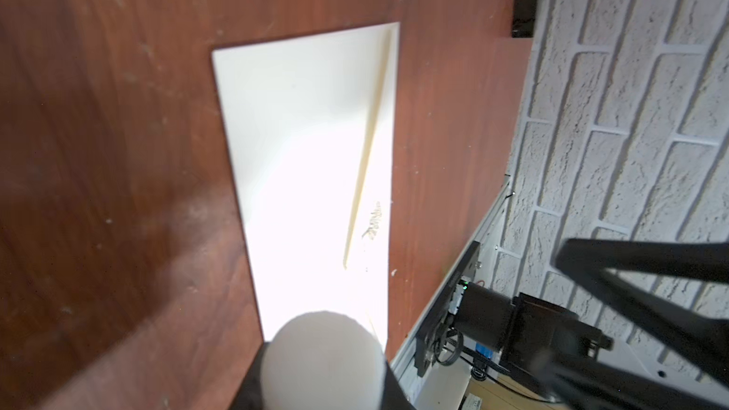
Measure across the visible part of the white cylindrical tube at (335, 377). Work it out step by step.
Physical span ~ 2.4 cm
Edge pixels: (260, 377), (383, 377)
Span in the image = 383 - 260 = 123 px
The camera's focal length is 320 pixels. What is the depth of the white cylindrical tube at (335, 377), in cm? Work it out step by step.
Distance = focal length * physical span / span in the image = 320 * 2.4 / 123 = 6.2 cm
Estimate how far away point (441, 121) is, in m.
0.258
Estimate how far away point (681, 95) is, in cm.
44.5
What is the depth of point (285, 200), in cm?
13.1
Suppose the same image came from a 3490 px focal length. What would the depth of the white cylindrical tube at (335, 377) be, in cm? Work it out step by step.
Distance = focal length * physical span / span in the image = 3490 * 2.4 / 123 = 68.1 cm
